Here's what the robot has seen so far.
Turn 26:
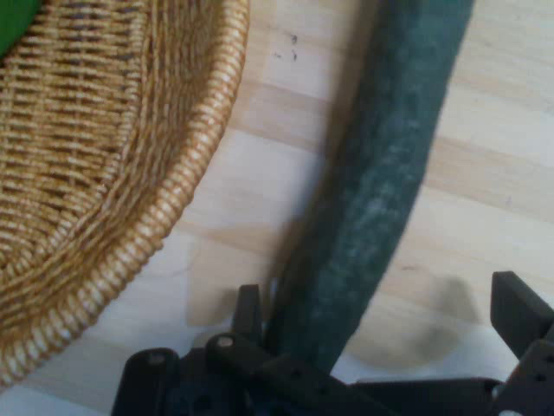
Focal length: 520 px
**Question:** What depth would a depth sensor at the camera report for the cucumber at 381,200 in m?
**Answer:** 0.175 m

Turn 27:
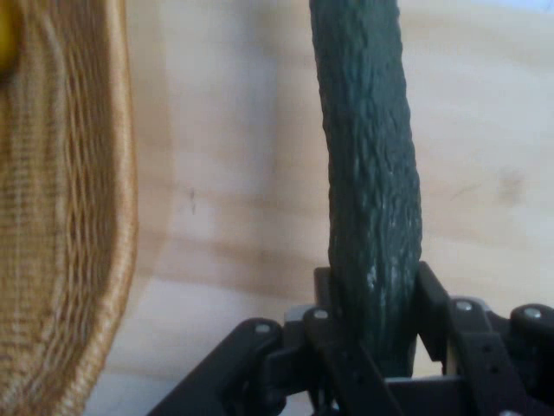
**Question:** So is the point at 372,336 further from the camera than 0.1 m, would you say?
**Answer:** yep

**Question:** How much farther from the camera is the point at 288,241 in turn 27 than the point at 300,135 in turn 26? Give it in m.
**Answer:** 0.064 m

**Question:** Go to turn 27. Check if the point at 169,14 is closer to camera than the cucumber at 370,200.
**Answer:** nope

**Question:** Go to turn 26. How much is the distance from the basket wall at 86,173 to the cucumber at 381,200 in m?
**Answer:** 0.114 m

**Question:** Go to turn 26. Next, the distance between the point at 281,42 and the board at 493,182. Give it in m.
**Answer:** 0.108 m

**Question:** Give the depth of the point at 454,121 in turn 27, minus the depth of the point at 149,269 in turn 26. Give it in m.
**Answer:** 0.111 m

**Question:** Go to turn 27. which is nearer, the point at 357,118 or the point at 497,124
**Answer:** the point at 357,118

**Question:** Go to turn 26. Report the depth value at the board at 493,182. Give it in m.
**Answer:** 0.220 m

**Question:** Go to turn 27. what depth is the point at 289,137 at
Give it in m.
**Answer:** 0.302 m

